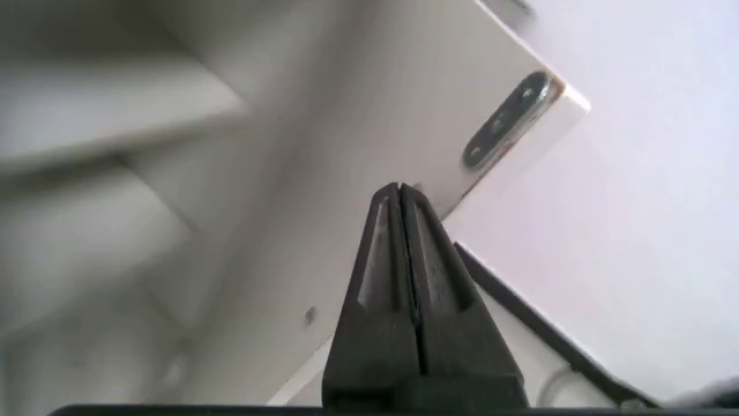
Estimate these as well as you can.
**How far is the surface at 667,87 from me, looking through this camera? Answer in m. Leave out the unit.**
0.480

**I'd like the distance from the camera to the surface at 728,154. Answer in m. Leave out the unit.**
0.482

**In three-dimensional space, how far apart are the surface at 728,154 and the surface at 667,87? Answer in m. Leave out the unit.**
0.119

